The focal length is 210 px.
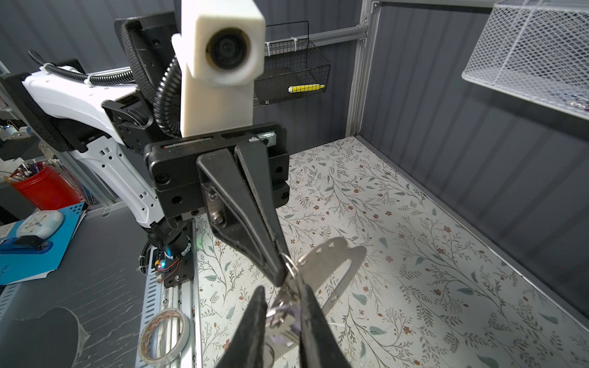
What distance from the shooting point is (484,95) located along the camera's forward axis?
475 millimetres

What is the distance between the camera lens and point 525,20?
0.999ft

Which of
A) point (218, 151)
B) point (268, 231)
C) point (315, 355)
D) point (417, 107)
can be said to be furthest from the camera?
point (417, 107)

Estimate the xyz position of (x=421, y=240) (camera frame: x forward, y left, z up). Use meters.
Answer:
(0.545, -0.362, -0.147)

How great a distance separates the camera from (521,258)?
1.634ft

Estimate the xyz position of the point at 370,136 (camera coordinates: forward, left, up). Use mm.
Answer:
(897, -370, 180)

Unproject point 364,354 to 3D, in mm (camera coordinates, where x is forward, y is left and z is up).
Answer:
(393, -151, -309)

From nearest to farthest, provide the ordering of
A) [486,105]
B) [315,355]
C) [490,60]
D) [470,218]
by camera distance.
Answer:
[315,355], [490,60], [486,105], [470,218]

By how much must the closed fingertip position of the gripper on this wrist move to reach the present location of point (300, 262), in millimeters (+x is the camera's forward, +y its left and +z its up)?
(12, -7, 11)

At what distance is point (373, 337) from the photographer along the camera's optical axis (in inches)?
16.14

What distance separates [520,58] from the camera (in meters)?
0.32

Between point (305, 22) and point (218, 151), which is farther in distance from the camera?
point (305, 22)

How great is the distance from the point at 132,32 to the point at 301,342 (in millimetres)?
223

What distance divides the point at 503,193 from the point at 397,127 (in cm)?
34.8

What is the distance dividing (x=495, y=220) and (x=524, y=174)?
0.14 metres

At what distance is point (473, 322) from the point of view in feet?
1.35

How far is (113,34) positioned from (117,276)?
58.2cm

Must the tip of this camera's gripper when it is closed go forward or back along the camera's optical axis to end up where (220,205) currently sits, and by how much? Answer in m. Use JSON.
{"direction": "forward", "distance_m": 0.047}

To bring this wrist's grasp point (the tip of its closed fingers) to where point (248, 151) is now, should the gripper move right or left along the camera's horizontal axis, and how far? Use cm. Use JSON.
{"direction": "left", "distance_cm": 2.4}

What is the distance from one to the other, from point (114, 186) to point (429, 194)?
836 mm

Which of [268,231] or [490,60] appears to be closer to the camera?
[268,231]

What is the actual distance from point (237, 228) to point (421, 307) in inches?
19.35

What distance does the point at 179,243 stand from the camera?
1.814 ft

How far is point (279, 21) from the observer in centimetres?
62.6

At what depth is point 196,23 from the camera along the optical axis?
0.09m

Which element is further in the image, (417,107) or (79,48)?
(417,107)

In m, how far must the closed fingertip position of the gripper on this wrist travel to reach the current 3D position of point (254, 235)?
0.03
